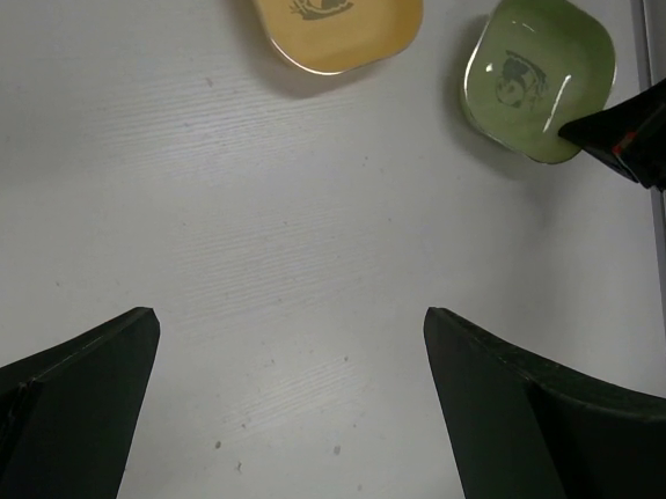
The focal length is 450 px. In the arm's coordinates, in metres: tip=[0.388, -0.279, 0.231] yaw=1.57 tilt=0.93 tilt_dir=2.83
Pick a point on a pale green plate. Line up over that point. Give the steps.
Pale green plate: at (541, 67)
Where the gripper would land: (195, 285)
Error right in the image ≈ 0.343 m
Error up in the image ≈ 0.211 m
Image right, in the arm's axes = (cos(yaw), sin(yaw)) = (cos(1.57), sin(1.57)) = (0.001, 1.000)
Image up, in the arm's axes = (-sin(yaw), cos(yaw)) = (-1.000, 0.001)
Move = error right × image right + error up × image up = 0.343 × (0.001, 1.000) + 0.211 × (-1.000, 0.001) = (-0.211, 0.343) m
New position = tip + move = (0.388, -0.279) + (-0.211, 0.343) = (0.177, 0.064) m
Length of the move = √((-0.211)² + 0.343²) = 0.403 m
Lined up to begin with (within 0.02 m)? 0.403 ≥ 0.02, so no
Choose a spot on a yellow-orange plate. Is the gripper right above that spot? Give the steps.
Yellow-orange plate: at (330, 29)
Where the gripper would land: (195, 285)
Error right in the image ≈ 0.110 m
Error up in the image ≈ 0.208 m
Image right, in the arm's axes = (cos(yaw), sin(yaw)) = (cos(1.57), sin(1.57)) = (0.001, 1.000)
Image up, in the arm's axes = (-sin(yaw), cos(yaw)) = (-1.000, 0.001)
Move = error right × image right + error up × image up = 0.110 × (0.001, 1.000) + 0.208 × (-1.000, 0.001) = (-0.208, 0.110) m
New position = tip + move = (0.388, -0.279) + (-0.208, 0.110) = (0.180, -0.169) m
Length of the move = √((-0.208)² + 0.110²) = 0.235 m
Lined up (within 0.02 m)? 0.235 ≥ 0.02, so no
